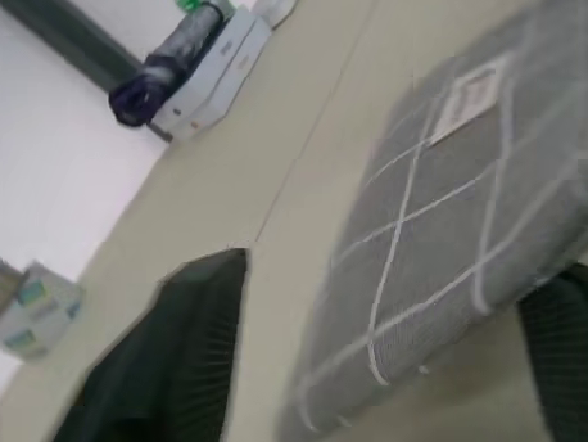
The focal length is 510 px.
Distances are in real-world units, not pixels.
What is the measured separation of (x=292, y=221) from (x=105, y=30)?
2.718 ft

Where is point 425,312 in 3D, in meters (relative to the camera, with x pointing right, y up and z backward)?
(0.025, -0.018, -0.096)

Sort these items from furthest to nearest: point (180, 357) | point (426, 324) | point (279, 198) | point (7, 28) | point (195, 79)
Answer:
1. point (7, 28)
2. point (195, 79)
3. point (279, 198)
4. point (426, 324)
5. point (180, 357)

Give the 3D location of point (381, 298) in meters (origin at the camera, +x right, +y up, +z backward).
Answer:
(0.021, -0.019, -0.120)

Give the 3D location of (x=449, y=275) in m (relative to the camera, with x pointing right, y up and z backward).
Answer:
(0.030, -0.010, -0.095)

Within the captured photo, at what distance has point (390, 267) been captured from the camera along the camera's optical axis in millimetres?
126

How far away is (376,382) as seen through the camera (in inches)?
4.25

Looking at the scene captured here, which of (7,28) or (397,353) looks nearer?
(397,353)

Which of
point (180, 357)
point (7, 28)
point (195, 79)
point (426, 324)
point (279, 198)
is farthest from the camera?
point (7, 28)

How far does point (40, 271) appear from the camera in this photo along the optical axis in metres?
0.538

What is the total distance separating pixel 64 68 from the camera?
958 millimetres

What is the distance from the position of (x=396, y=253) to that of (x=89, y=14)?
0.994 meters

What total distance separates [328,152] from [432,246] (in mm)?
216

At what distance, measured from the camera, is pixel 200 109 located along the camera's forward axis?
580 millimetres

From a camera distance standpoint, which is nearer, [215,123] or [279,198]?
[279,198]

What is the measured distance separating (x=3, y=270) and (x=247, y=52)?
36.1 cm

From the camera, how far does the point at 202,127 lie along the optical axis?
0.606 meters

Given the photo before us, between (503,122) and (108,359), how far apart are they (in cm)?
9.8

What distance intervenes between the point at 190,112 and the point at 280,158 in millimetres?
246

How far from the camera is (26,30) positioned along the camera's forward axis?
0.927m

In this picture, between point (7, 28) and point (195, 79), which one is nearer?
point (195, 79)

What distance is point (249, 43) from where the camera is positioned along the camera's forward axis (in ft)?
2.082

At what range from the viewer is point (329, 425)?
126mm
